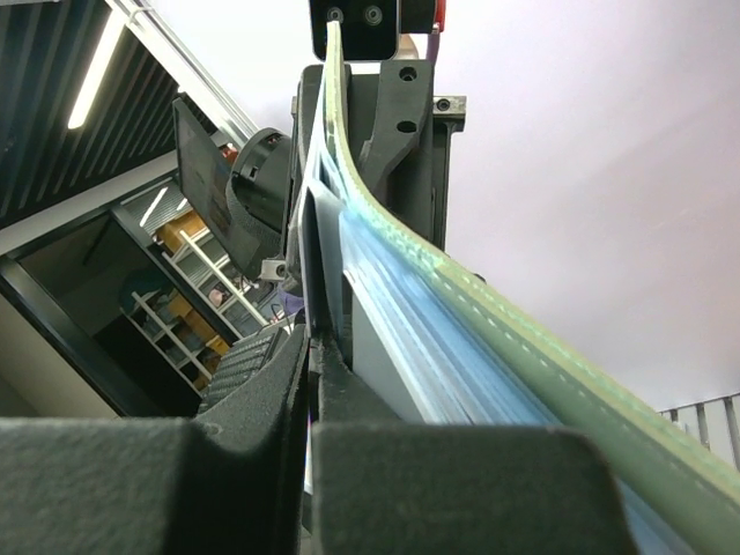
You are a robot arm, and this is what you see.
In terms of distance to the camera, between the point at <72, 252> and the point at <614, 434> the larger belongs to the point at <72, 252>.
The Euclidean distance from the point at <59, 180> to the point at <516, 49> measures 4.2 m.
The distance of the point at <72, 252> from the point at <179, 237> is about 1.0 m.
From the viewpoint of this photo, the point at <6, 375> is 3.9 m away.
